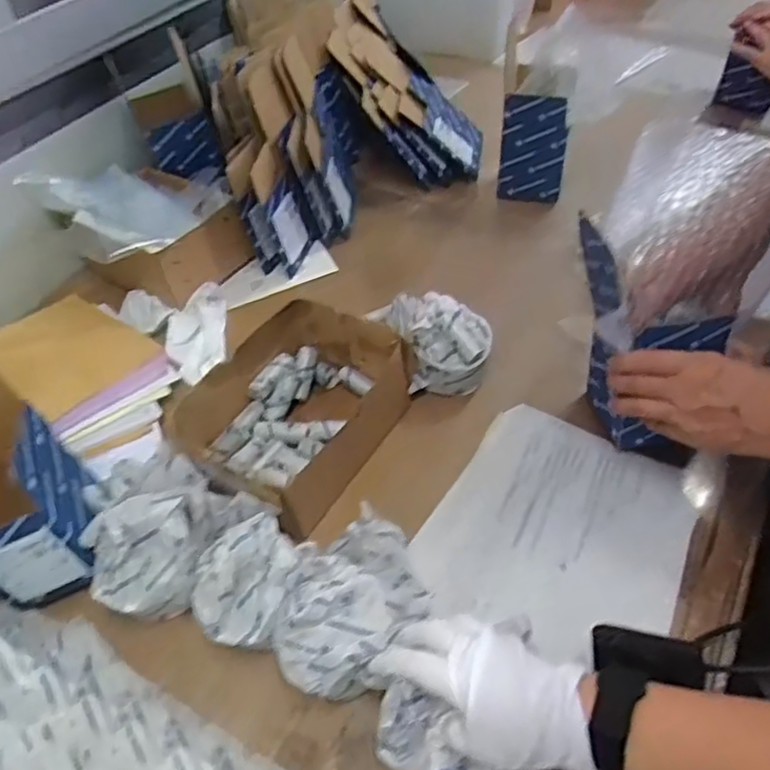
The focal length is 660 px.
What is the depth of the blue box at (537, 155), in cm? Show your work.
Edge pixels: (538, 95), (528, 202)
Real span ≈ 14.9 cm
Apparent span = sqrt((538 - 528)^2 + (202 - 95)^2) = 107 px
Depth = focal length * real span / apparent span = 660 * 14.9 / 107 = 91.9 cm
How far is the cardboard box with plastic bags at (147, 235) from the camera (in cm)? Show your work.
Edge pixels: (13, 182), (252, 249)
Real span ≈ 33.1 cm
Apparent span = sqrt((252 - 13)^2 + (249 - 182)^2) = 248 px
Depth = focal length * real span / apparent span = 660 * 33.1 / 248 = 88.1 cm
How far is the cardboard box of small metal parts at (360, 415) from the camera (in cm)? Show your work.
Edge pixels: (362, 317), (230, 487)
Real span ≈ 22.2 cm
Apparent span = sqrt((362 - 230)^2 + (487 - 317)^2) = 215 px
Depth = focal length * real span / apparent span = 660 * 22.2 / 215 = 68.1 cm
